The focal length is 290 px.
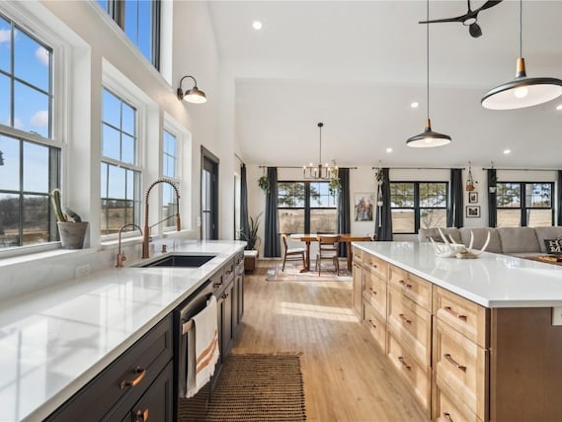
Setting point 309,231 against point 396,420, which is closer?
point 396,420

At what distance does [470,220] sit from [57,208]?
29.7ft

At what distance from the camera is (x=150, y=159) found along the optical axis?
265cm

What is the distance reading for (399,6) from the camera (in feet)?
12.4

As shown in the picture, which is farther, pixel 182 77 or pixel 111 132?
pixel 182 77

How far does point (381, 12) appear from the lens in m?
3.88

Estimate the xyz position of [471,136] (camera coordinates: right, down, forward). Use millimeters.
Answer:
(4449, -1726, 6621)

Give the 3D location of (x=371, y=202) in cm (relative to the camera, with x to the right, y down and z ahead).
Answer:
(249, -24, 787)

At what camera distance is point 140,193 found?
102 inches

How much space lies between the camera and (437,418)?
1.62 metres

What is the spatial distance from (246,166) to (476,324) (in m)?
7.03

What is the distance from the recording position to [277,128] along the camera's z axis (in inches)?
255

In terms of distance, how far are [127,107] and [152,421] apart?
225 cm

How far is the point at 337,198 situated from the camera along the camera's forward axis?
7858 mm

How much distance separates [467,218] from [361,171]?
326 cm

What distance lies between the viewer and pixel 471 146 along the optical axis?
6991mm

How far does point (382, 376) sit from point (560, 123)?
24.5ft

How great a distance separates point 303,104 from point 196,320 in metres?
5.24

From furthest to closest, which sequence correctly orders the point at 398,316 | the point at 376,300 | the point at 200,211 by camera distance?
the point at 200,211
the point at 376,300
the point at 398,316

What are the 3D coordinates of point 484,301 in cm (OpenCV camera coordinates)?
(88, 39, 123)

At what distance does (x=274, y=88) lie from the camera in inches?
215

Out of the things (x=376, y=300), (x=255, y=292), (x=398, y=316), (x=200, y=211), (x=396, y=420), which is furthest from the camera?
(x=255, y=292)

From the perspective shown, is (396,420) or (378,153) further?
(378,153)
